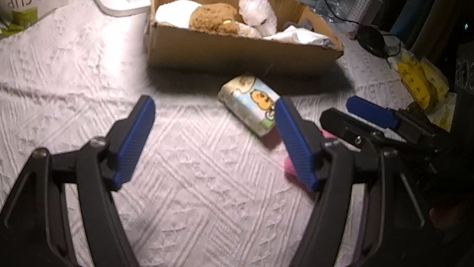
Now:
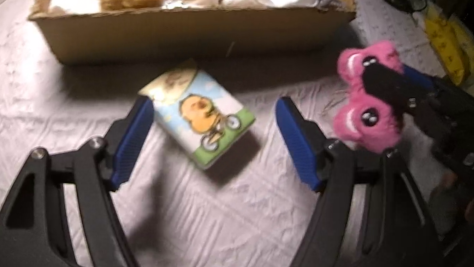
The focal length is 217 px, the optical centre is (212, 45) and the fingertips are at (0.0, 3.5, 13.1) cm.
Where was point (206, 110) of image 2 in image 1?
[264, 98]
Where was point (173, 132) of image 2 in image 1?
[246, 109]
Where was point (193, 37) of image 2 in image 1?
[253, 57]
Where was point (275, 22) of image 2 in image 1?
[298, 53]
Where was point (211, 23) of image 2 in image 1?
[263, 49]
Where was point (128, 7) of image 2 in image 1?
[221, 33]
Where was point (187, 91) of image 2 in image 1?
[252, 87]
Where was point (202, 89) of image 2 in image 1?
[260, 87]
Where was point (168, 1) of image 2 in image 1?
[239, 32]
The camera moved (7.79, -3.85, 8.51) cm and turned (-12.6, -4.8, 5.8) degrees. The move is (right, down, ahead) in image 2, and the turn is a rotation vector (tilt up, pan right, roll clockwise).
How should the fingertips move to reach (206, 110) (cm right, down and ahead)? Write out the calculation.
In image 1: (264, 98)
Lens distortion: small
With the camera's turn undone = (264, 98) rotated by (12.6, 4.8, -5.8) degrees = (285, 44)
Disparity in x = 285 - 206 = 79 px
Pixels from centre = 285 - 212 = 73 px
Depth = (focal length × move right - pixels from centre × move ahead) / disparity = (217 × 7.79 - 73 × 8.51) / 79 = (1690.43 - 621.23) / 79 = 1069.2 / 79 = 13.5 cm
Right of the camera ≈ -0.4 cm
Down from the camera ≈ 4.2 cm
From the fingertips = (right, down, depth) - fingertips = (-0.4, 4.2, 13.5) - (0.0, 3.5, 13.1) = (-0.4, 0.7, 0.4) cm
Between the fingers? yes
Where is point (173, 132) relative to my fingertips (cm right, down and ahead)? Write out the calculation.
In image 1: (246, 109)
Lens distortion: small
With the camera's turn undone = (246, 109) rotated by (12.6, 4.8, -5.8) degrees = (267, 56)
Disparity in x = 267 - 173 = 94 px
Pixels from centre = 267 - 212 = 55 px
Depth = (focal length × move right - pixels from centre × move ahead) / disparity = (217 × 7.79 - 55 × 8.51) / 94 = (1690.43 - 468.05) / 94 = 1222.38 / 94 = 13.0 cm
Right of the camera ≈ -2.6 cm
Down from the camera ≈ 5.7 cm
From the fingertips = (right, down, depth) - fingertips = (-2.6, 5.7, 13.0) - (0.0, 3.5, 13.1) = (-2.6, 2.2, -0.1) cm
Between the fingers? no
